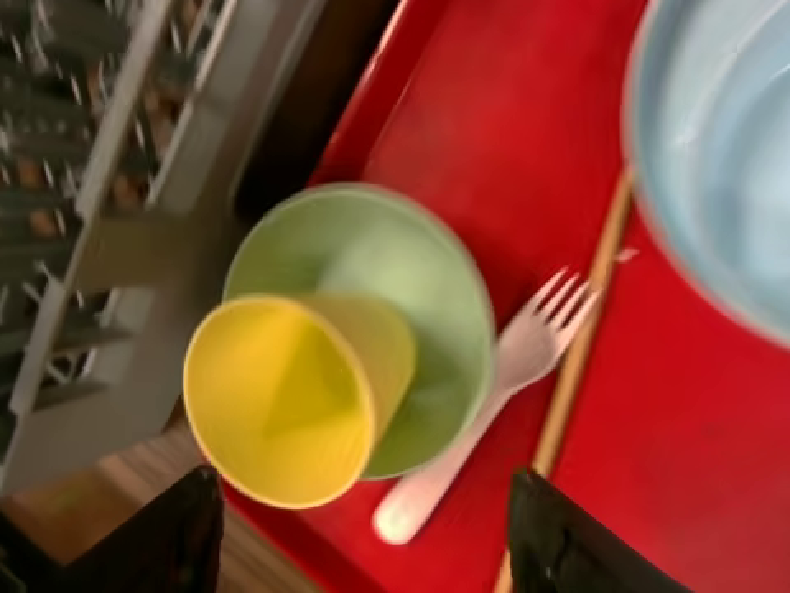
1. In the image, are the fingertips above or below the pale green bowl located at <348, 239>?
Below.
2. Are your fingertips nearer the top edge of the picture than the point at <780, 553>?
Yes.
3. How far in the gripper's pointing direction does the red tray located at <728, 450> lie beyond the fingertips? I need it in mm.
About 96 millimetres.
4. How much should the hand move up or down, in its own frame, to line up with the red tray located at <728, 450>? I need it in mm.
74 millimetres down.
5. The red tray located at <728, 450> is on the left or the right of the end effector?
Right.
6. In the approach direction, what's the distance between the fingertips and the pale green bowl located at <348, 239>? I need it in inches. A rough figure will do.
About 6 inches.
